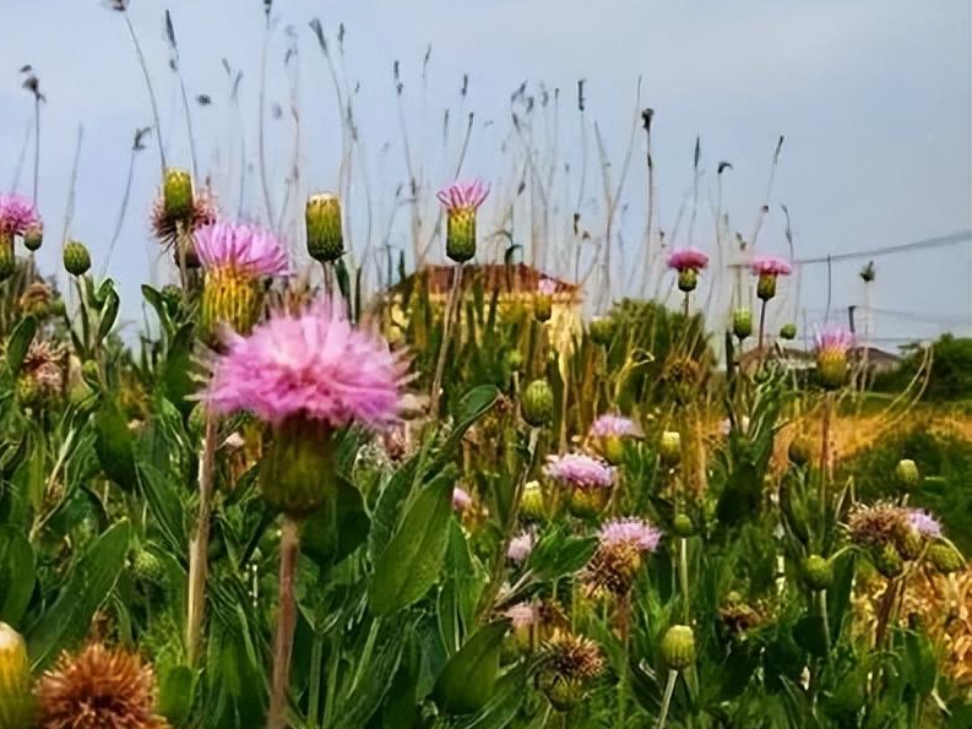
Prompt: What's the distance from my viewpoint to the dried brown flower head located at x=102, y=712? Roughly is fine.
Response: 49 centimetres.

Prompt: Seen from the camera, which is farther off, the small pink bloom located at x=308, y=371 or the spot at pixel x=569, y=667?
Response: The spot at pixel x=569, y=667.

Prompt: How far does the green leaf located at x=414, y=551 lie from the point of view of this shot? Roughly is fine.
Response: 60 centimetres.

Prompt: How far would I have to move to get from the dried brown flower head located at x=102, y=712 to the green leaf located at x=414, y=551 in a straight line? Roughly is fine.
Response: 13 centimetres.

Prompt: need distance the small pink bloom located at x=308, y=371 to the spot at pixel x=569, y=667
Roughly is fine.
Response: 28 centimetres.

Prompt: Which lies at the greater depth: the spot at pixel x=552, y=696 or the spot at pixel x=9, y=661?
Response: The spot at pixel x=552, y=696.

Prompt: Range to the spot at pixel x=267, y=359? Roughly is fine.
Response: 49 centimetres.

